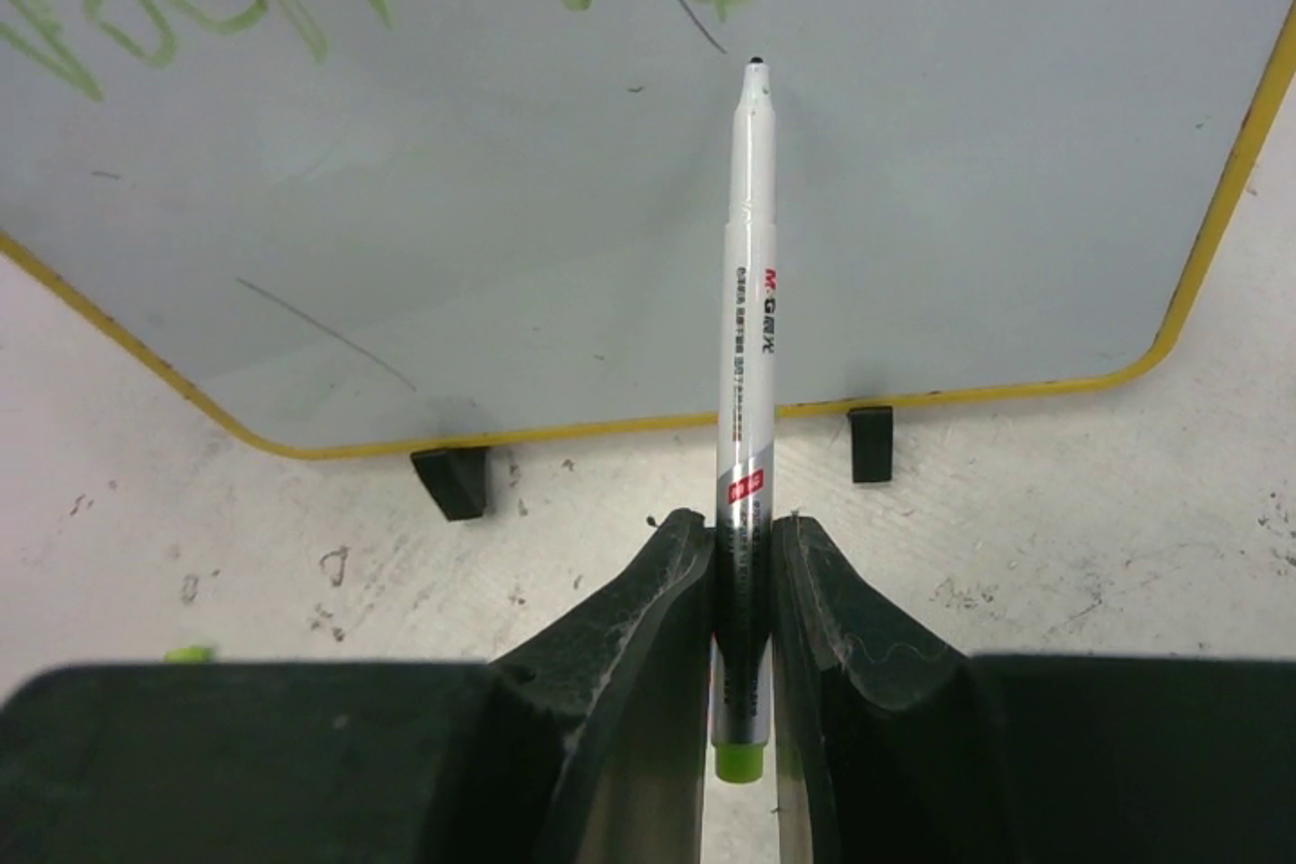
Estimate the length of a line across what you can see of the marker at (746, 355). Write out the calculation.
Physical size ~ 12.5 cm
Endpoints: (739, 782), (751, 62)
Apparent size = sqrt((751 - 739)**2 + (782 - 62)**2) = 720 px
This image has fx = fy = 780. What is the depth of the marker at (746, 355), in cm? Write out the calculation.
Distance = focal length * physical size / apparent size = 780 * 12.5 / 720 = 13.5 cm
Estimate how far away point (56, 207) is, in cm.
17.9
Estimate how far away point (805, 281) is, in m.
0.204
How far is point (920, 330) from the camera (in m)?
0.220
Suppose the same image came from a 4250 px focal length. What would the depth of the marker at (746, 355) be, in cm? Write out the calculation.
Distance = focal length * physical size / apparent size = 4250 * 12.5 / 720 = 73.8 cm
